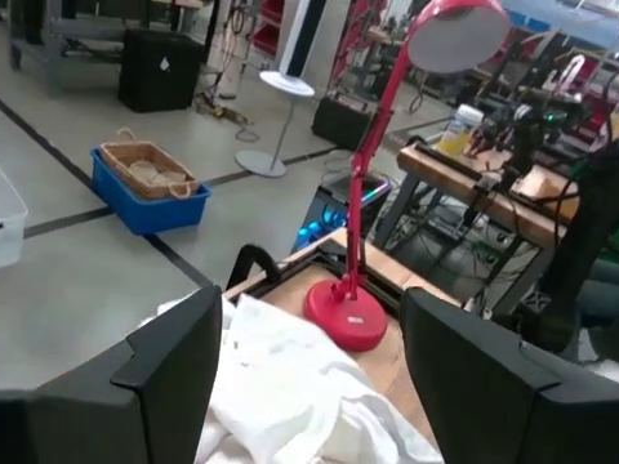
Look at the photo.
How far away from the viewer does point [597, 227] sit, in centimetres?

61.6 centimetres, roughly.

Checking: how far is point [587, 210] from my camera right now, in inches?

It's roughly 24.5 inches from the lens.

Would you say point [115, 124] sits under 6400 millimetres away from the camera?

Yes.

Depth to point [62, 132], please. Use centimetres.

I'd say 269.1 centimetres.

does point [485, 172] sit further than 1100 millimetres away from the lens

Yes.

